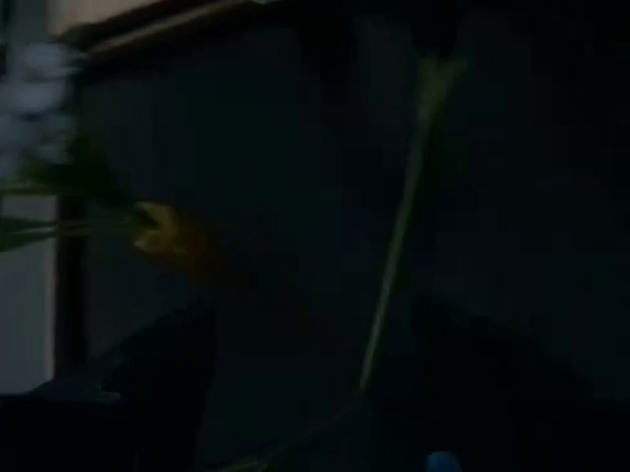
Query: Copying the photo's arrangement of the amber vase near column 171, row 239 and the thin green stem near column 395, row 262 onto a shelf, which side would the amber vase near column 171, row 239 occupy, right or left?
Result: left
Query: If the picture were rotated 90 degrees to the right, would the amber vase near column 171, row 239 sit above or below the thin green stem near column 395, row 262?
Result: above
